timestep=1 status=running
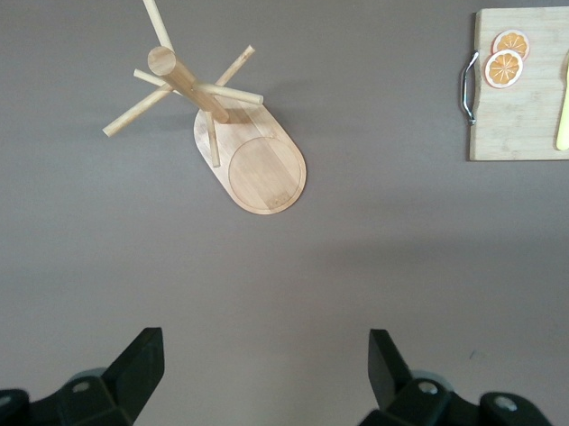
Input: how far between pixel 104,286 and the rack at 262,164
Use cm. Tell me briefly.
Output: The distance is about 35.2 cm.
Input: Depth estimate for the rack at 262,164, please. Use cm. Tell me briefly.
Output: 58.1 cm from the camera.
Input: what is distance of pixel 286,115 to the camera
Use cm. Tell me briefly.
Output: Looks like 58.2 cm.
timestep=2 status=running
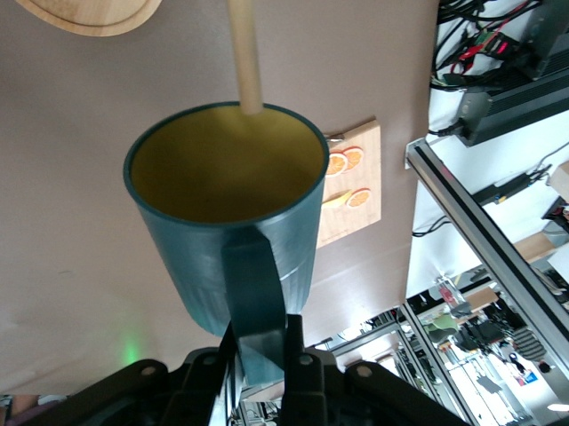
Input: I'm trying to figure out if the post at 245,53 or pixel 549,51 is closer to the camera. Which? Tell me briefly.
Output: The post at 245,53 is in front.
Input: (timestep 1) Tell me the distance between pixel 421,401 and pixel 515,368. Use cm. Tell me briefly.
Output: My estimate is 69.9 cm.
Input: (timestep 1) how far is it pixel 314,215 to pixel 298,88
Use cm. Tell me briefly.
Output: About 21.3 cm, straight-line.
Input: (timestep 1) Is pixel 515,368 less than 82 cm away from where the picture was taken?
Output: Yes.
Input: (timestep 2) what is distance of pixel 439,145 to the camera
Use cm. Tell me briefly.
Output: Pixel 439,145 sits about 69.7 cm away.
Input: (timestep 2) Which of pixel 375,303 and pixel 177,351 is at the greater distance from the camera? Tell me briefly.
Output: It would be pixel 375,303.
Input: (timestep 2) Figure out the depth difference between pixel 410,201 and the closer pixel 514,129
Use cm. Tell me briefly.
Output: It's 18.9 cm farther away.
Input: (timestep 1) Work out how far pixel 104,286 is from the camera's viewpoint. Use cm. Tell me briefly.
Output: Depth: 61.5 cm.
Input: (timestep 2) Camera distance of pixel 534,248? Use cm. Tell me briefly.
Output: Roughly 159.0 cm from the viewpoint.
